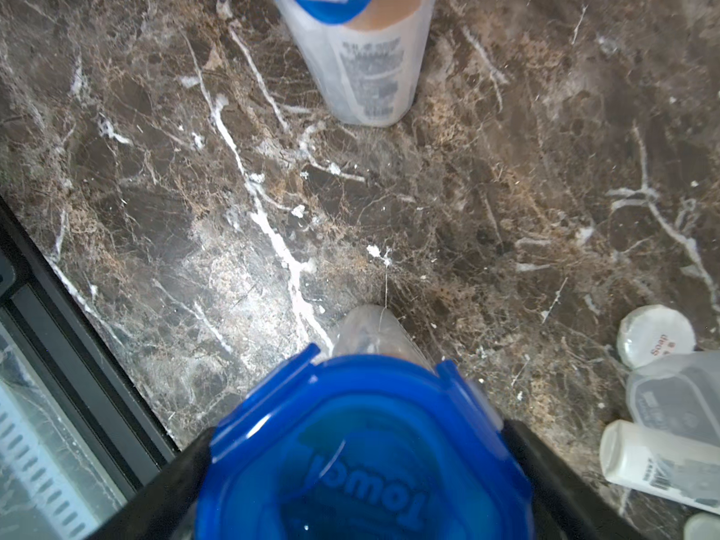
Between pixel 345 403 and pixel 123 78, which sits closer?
pixel 345 403

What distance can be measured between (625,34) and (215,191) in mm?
307

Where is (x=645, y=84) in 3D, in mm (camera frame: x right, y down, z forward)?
(194, -118, 202)

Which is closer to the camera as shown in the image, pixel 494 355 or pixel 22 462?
pixel 494 355

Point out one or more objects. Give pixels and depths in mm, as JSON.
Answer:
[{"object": "soap packet", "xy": [655, 335], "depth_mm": 200}, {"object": "white bottle", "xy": [663, 467], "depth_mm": 188}]

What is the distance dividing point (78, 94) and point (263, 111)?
0.153 m

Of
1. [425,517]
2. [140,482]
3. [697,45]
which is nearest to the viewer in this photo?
[425,517]

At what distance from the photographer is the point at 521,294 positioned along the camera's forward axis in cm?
21.7

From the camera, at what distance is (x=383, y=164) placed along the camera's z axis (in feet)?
0.724

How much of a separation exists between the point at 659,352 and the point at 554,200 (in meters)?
0.117

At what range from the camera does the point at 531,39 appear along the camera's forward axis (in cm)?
20.7

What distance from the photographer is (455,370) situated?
0.080 meters

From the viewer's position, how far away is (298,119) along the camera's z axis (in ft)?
0.737

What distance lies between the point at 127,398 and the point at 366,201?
0.245 m

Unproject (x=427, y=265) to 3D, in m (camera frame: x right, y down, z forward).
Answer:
(0.050, -0.003, 0.222)

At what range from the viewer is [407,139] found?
0.218 meters

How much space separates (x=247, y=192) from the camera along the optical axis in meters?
0.231

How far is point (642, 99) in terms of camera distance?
202 mm
